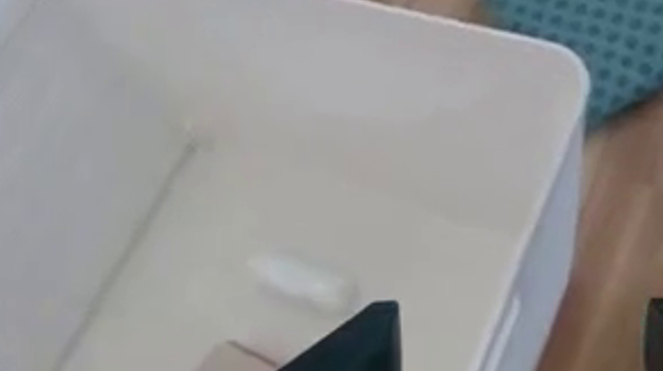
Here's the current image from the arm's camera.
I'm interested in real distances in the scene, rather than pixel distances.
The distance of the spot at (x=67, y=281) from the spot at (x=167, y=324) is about eight centimetres.
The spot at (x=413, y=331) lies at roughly fifty-two centimetres from the camera.
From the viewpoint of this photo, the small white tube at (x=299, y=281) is fifty-five centimetres away.
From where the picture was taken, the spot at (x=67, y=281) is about fifty-nine centimetres away.
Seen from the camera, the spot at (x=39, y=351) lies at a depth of fifty-eight centimetres.
